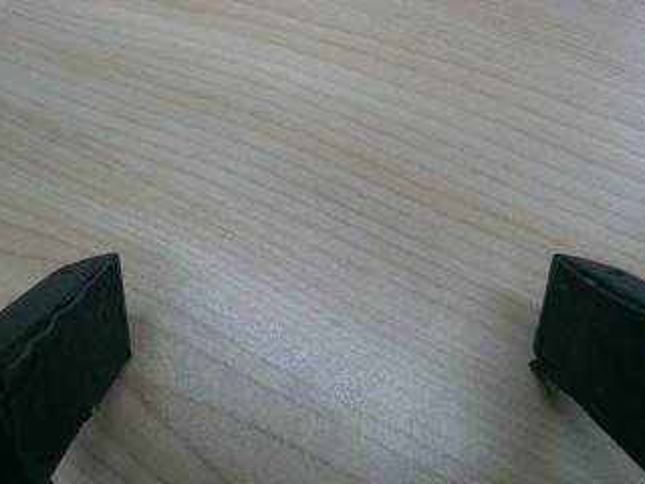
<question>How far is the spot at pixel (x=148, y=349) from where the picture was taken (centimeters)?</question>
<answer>9.4 centimeters, roughly.</answer>
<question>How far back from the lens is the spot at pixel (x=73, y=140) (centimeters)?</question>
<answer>About 11.9 centimeters from the camera.</answer>
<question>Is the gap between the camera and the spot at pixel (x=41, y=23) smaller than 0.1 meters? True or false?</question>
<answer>False</answer>
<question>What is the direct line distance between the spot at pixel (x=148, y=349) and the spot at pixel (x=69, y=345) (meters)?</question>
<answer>0.033 meters</answer>
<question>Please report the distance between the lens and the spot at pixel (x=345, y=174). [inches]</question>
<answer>Its depth is about 4.7 inches.</answer>
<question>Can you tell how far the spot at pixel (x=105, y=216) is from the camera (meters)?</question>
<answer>It's 0.109 meters away.</answer>
